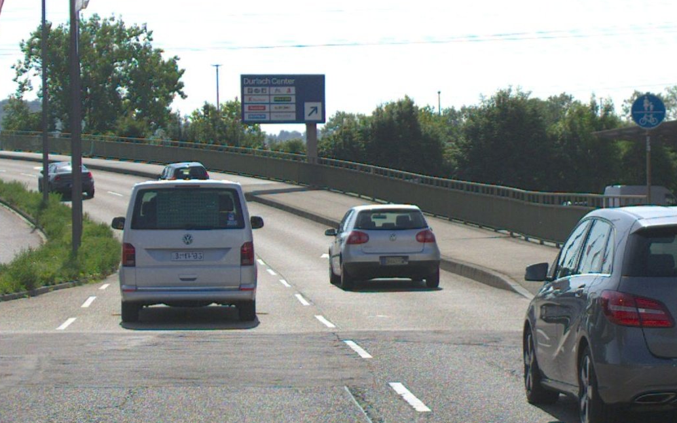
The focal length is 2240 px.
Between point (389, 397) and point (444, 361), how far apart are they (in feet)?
12.0

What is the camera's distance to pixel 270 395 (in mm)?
17881

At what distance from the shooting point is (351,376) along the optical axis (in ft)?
64.3

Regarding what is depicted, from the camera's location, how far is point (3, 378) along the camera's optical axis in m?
19.3

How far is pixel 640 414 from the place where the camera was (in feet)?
46.8

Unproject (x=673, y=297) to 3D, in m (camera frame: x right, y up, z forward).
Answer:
(2.07, -0.53, 13.92)

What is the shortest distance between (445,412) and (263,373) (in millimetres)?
3848

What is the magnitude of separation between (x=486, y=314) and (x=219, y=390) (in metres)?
11.2

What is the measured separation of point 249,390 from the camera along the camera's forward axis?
59.5 feet

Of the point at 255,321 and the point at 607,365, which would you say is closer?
the point at 607,365

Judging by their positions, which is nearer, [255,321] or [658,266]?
[658,266]

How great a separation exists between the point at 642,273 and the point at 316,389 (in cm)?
504

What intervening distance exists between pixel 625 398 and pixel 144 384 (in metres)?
5.73

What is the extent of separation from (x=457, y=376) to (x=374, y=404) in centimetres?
226

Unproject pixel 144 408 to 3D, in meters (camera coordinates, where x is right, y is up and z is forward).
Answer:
(-1.46, -1.47, 16.83)

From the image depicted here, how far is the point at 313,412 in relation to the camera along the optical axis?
1636 centimetres

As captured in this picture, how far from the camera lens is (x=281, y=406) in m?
17.0

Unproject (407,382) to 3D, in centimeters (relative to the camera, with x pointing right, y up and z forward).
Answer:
(59, -145, 1912)

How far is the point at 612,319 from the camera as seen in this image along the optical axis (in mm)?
13942

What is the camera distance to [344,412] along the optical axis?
53.7ft

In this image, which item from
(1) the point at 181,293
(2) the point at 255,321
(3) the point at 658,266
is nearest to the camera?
(3) the point at 658,266

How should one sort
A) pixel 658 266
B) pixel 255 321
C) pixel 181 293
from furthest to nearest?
pixel 181 293
pixel 255 321
pixel 658 266

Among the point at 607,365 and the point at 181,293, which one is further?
the point at 181,293
